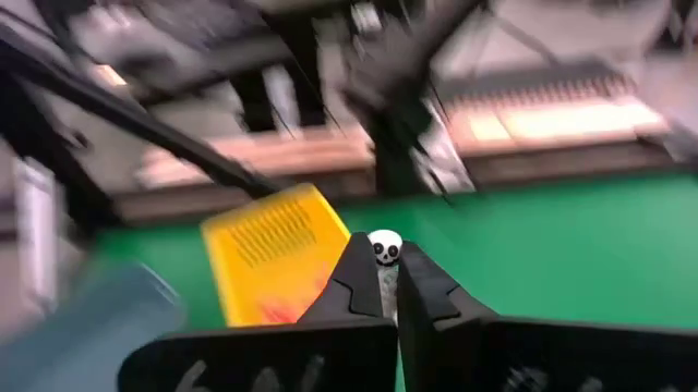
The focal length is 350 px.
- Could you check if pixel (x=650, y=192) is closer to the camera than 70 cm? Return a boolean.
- True
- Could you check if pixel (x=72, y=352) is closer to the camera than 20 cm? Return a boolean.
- False
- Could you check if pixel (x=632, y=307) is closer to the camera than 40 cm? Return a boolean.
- True
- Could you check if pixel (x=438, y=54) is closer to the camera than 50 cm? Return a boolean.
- True
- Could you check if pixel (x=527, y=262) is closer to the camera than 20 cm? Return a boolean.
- False
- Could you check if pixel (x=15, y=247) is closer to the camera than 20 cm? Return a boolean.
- False
